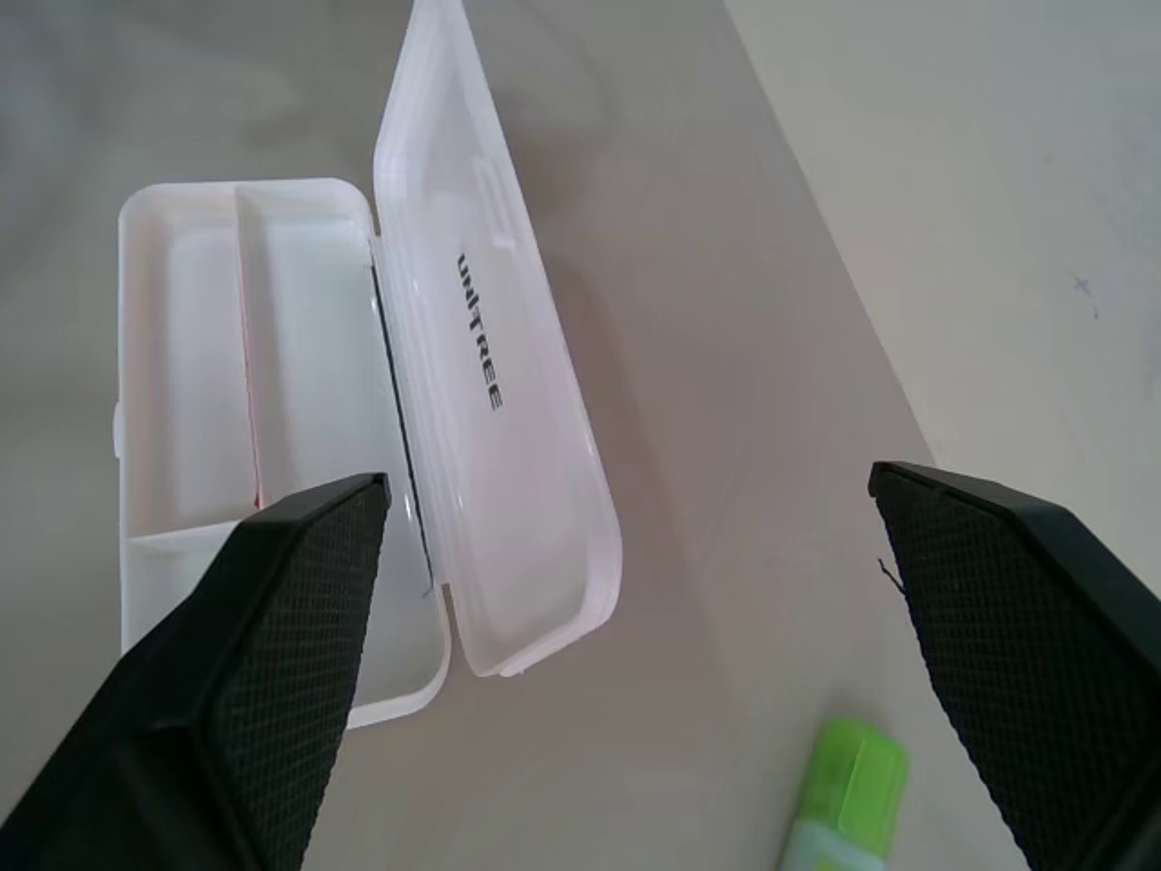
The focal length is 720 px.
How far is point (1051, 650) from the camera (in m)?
0.066
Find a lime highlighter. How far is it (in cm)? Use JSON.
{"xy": [857, 775], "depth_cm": 22.3}
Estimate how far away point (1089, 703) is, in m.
0.061
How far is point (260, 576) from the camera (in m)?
0.067
